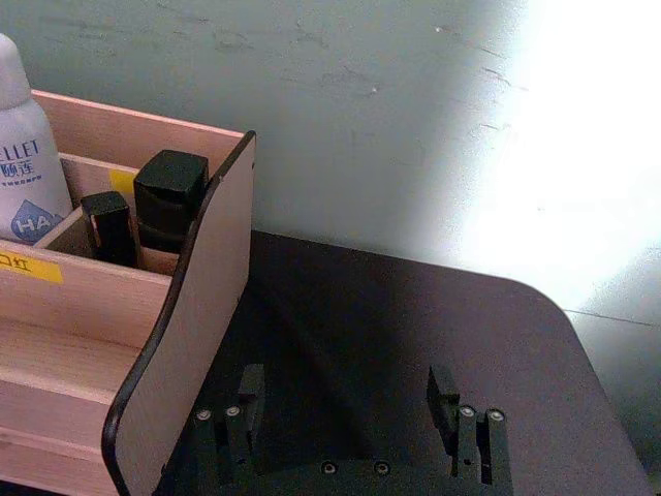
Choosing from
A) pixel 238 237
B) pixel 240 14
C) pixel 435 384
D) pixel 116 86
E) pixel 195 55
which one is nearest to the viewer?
pixel 435 384

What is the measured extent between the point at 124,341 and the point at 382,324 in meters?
0.20

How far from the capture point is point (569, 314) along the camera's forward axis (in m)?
0.46

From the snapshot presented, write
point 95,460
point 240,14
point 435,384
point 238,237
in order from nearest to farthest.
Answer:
point 435,384
point 95,460
point 238,237
point 240,14

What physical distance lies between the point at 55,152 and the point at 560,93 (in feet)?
1.16

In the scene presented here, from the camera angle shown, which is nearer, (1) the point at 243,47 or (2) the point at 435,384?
(2) the point at 435,384

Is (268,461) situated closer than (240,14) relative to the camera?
Yes

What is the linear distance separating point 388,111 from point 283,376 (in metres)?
0.23

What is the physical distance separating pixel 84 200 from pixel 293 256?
202 millimetres

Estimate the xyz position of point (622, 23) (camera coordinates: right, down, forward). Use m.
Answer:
(0.210, -0.160, 0.288)

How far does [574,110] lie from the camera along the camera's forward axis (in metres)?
0.33

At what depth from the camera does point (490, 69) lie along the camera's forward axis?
313 mm

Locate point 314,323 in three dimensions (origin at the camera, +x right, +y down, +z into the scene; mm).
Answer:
(-11, 61, 327)

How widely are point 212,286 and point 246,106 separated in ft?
0.58

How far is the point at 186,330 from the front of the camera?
8.45 inches

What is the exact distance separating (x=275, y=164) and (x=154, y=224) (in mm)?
194

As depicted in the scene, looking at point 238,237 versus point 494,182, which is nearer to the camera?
point 238,237

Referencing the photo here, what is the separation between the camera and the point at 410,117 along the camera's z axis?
34.2cm

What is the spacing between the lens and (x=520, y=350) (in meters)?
0.34

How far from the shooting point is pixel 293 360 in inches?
11.73

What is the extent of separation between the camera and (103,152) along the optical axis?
11.41 inches

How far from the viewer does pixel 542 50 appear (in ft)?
0.99

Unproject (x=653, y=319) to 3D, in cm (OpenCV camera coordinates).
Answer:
(36.8, 8.1, 45.6)
